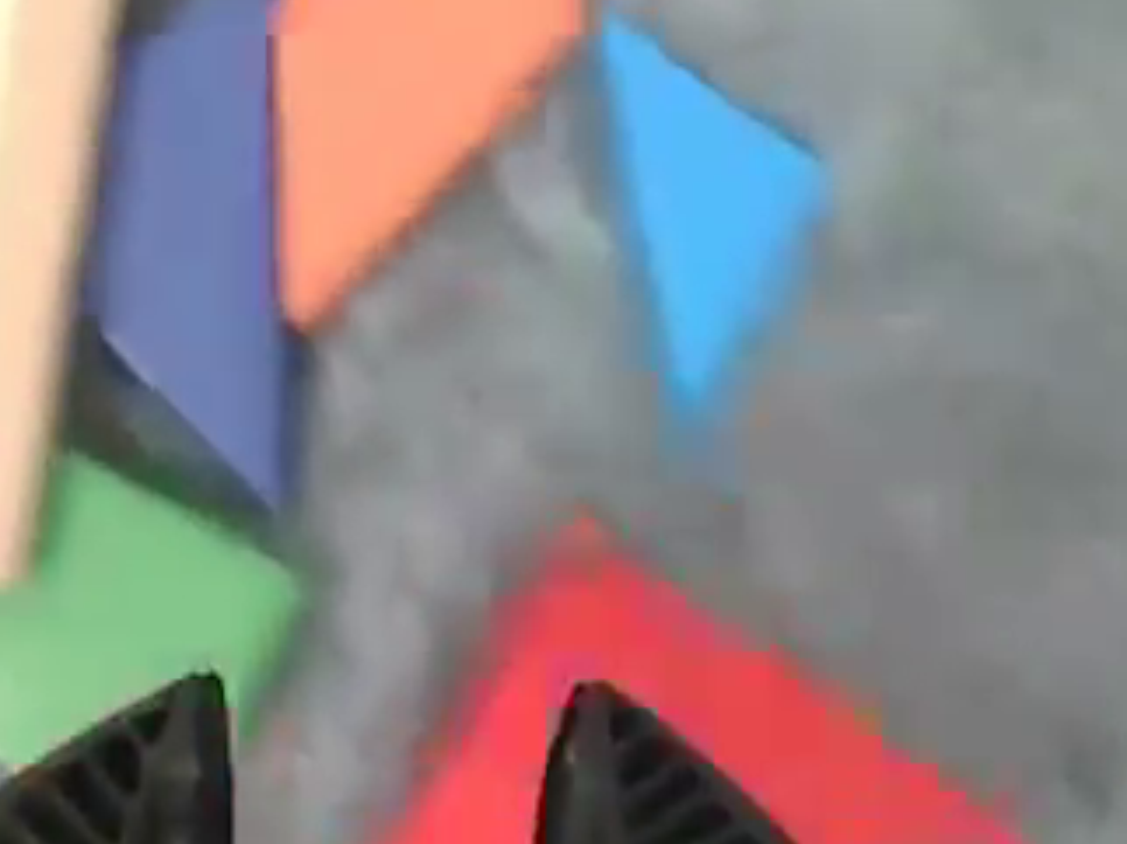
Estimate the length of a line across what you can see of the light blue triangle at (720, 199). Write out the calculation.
Actual size ≈ 2.5 cm
Endpoints: (617, 223), (825, 175)
Size in the image = √((825 - 617)² + (223 - 175)²) = 213 px
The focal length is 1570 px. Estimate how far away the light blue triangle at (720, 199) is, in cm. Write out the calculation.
Distance = focal length · actual size / size in the image = 1570 · 2.5 / 213 = 18.4 cm
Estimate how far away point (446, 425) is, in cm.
19.3
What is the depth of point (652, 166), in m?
0.185
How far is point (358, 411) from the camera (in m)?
0.192
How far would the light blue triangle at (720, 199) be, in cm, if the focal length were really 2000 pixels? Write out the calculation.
Distance = focal length · actual size / size in the image = 2000 · 2.5 / 213 = 23.5 cm
